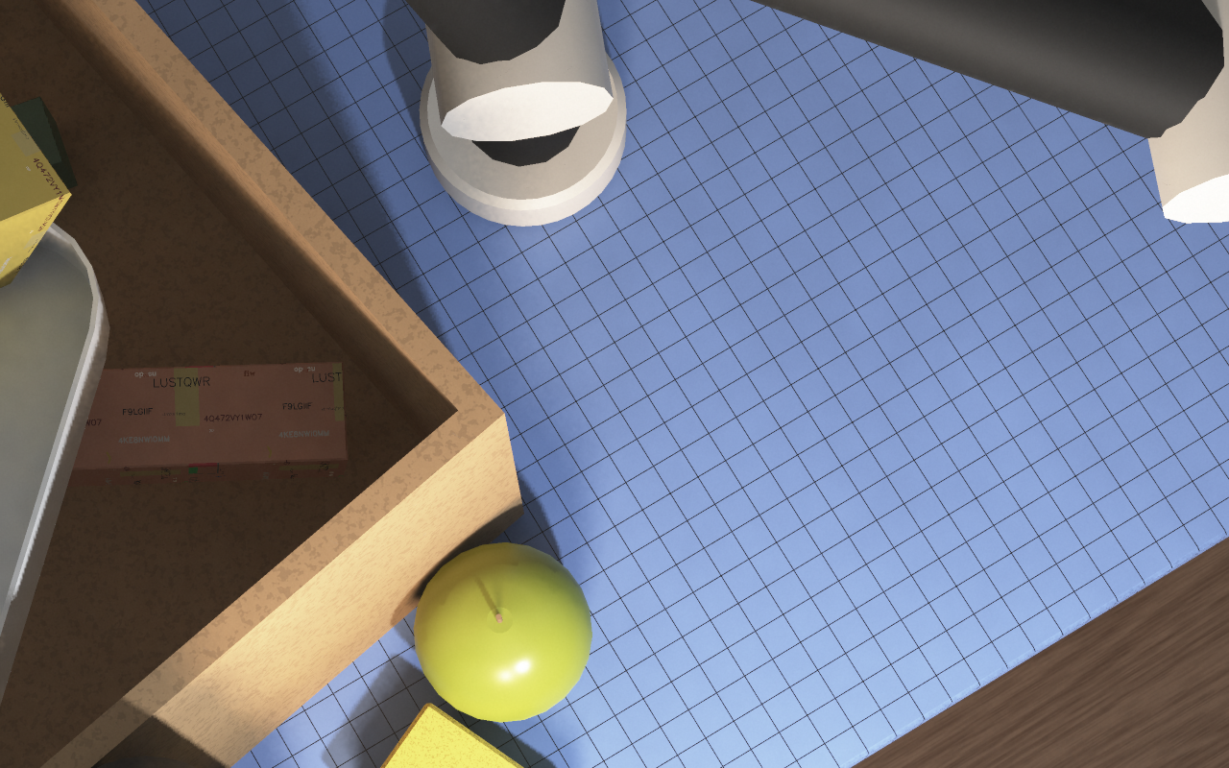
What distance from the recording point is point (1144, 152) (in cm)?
140.7

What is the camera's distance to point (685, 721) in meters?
1.347

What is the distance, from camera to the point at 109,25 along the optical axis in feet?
3.962

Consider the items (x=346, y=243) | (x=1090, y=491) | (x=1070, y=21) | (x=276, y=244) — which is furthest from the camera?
(x=1090, y=491)

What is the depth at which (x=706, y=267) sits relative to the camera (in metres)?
1.395

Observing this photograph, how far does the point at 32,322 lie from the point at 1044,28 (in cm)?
45.6

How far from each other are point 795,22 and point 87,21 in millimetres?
349

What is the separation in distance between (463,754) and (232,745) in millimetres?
102

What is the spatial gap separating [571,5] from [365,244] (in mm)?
211

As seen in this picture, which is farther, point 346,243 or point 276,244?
point 276,244

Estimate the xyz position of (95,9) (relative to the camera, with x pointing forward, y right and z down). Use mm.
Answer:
(1209, -213, -154)

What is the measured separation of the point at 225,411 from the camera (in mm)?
1278

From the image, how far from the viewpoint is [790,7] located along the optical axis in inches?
40.32

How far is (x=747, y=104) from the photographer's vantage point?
1413 millimetres

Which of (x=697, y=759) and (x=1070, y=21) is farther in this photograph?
(x=697, y=759)

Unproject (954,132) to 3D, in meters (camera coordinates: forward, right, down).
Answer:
(1.409, 0.163, -0.120)

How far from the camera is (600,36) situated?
125.7cm

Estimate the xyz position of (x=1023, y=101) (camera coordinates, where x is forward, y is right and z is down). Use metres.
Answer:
(1.413, 0.196, -0.136)

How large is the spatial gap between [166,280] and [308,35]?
139mm

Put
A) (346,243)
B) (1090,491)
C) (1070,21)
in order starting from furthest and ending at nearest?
(1090,491) → (346,243) → (1070,21)

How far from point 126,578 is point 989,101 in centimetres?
46.7

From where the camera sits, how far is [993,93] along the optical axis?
55.65 inches
